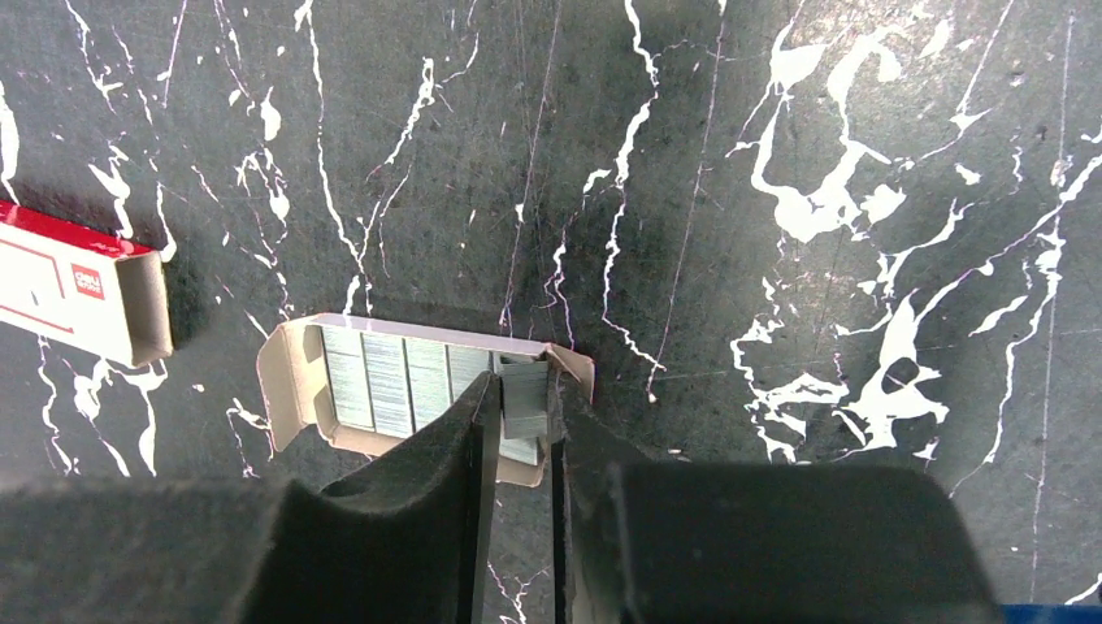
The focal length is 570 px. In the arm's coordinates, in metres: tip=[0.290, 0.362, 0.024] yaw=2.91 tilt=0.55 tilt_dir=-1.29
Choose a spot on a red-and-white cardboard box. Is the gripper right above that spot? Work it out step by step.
Red-and-white cardboard box: at (82, 278)
Where the gripper would land: (526, 378)
Gap right in the picture ~ -0.130 m
Gap up in the picture ~ 0.022 m
Picture right, in the arm's axes = (cos(yaw), sin(yaw)) = (cos(2.91), sin(2.91)) = (-0.973, 0.230)
Picture up, in the arm's axes = (-sin(yaw), cos(yaw)) = (-0.230, -0.973)
Move = gap right * picture right + gap up * picture up = -0.130 * (-0.973, 0.230) + 0.022 * (-0.230, -0.973) = (0.121, -0.051) m
Target = tip + move = (0.290, 0.362) + (0.121, -0.051) = (0.411, 0.311) m
Distance to move = sqrt(0.121**2 + (-0.051)**2) = 0.131 m
Lined up (within 0.02 m)? 0.131 >= 0.02, so no
